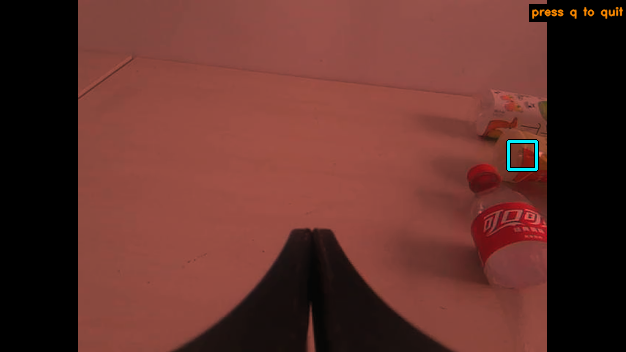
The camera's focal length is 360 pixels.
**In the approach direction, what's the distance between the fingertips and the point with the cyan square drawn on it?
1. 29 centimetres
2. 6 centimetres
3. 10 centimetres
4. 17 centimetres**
1. 29 centimetres

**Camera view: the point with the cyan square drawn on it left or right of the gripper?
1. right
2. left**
1. right

